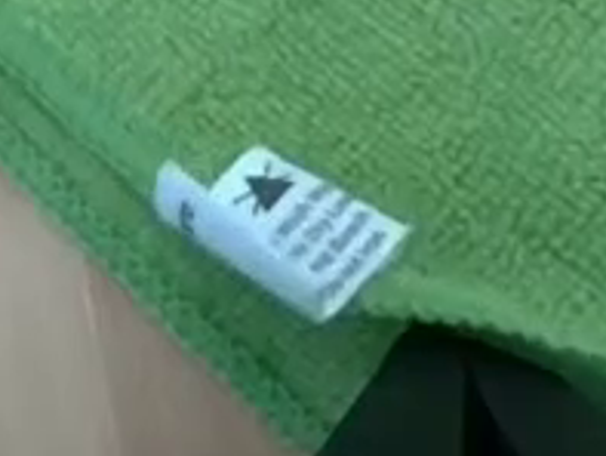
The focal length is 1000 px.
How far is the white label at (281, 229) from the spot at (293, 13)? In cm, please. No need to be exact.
3
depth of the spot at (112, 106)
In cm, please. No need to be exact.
12
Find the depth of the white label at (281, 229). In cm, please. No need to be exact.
11
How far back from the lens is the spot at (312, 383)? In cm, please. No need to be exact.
11
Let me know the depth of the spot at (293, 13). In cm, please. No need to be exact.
12
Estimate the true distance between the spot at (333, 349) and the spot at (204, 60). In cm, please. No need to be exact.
4
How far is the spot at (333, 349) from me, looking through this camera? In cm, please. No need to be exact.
11
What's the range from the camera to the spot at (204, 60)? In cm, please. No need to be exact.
12
